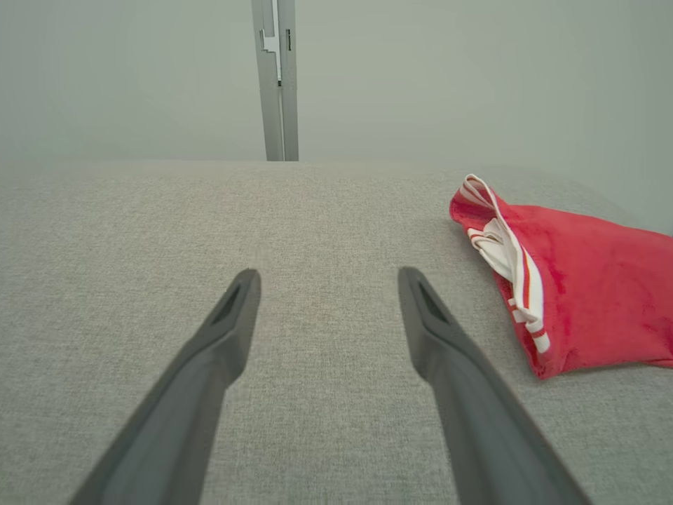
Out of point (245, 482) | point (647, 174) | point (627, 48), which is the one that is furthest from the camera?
point (647, 174)

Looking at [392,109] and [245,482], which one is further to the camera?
[392,109]

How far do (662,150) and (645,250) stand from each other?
2.347 feet

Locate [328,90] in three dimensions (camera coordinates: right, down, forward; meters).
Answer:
(-0.016, -0.305, 0.646)

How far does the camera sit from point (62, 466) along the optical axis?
6.01 inches

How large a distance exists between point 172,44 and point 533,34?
0.629 meters

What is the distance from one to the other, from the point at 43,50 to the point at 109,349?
0.688 metres

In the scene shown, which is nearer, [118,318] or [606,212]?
[118,318]

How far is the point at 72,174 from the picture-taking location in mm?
385

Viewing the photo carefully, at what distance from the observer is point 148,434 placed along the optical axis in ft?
0.191

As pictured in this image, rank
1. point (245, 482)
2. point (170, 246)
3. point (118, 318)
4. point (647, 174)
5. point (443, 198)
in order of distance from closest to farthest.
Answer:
1. point (245, 482)
2. point (118, 318)
3. point (170, 246)
4. point (443, 198)
5. point (647, 174)

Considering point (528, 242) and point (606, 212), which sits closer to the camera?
point (528, 242)

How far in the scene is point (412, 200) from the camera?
1.190ft

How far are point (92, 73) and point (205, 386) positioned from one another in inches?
30.43

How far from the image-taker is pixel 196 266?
25.9 centimetres

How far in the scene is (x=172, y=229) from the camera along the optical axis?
0.298m

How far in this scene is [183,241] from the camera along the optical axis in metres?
0.284

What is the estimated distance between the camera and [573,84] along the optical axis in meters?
0.649

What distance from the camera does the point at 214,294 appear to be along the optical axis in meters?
0.238

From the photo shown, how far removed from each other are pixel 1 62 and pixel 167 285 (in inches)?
27.90

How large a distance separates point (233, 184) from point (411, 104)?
0.440 metres

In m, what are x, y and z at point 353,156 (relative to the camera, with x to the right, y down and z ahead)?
(0.035, -0.202, 0.731)

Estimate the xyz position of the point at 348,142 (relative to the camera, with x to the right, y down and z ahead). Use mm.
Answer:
(22, -228, 711)
